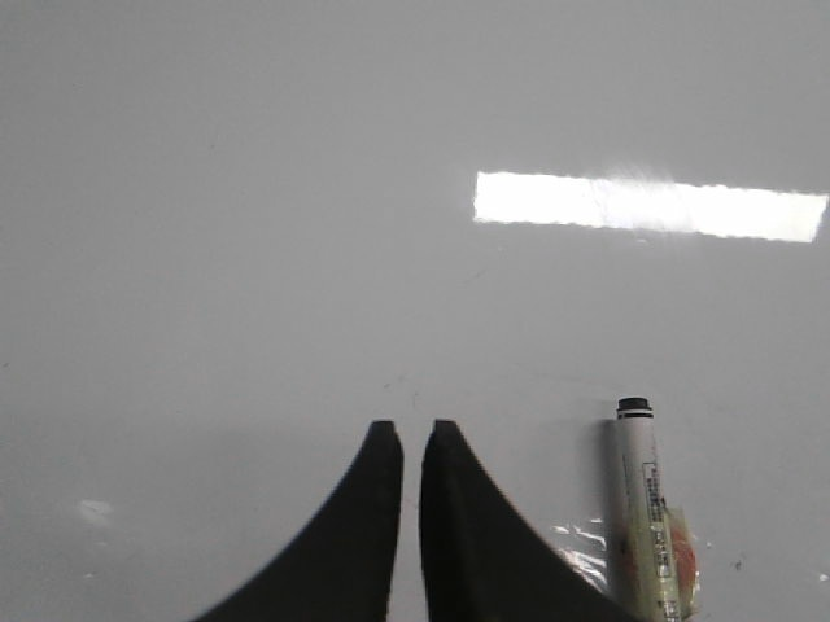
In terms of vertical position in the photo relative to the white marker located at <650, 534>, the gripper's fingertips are further up.
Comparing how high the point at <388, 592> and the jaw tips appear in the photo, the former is lower.
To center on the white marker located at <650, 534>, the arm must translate right.
